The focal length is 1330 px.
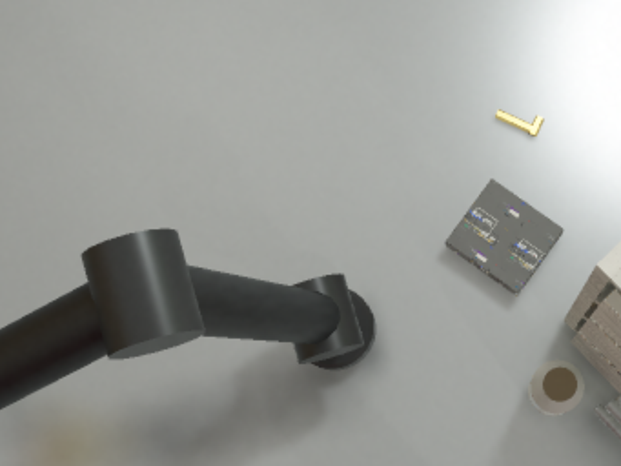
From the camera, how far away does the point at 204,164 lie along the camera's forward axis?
53.37 inches

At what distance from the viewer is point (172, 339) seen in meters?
0.84

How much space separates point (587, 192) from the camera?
4.269 feet

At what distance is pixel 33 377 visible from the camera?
866 millimetres

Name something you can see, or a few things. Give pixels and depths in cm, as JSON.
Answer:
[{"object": "box", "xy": [503, 237], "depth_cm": 127.6}]
